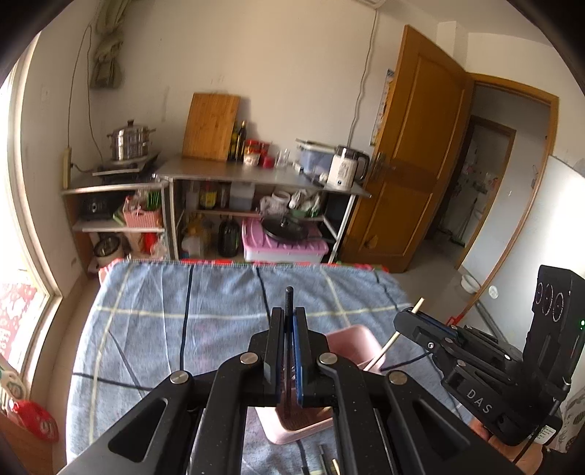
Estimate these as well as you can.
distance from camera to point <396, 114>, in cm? About 105.2 centimetres
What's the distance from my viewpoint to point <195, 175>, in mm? About 999 millimetres
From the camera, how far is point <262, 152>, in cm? About 134.6 centimetres
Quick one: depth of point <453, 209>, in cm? About 278.9 centimetres
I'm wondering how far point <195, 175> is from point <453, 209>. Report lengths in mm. About 3540 millimetres
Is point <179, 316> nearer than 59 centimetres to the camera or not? Yep
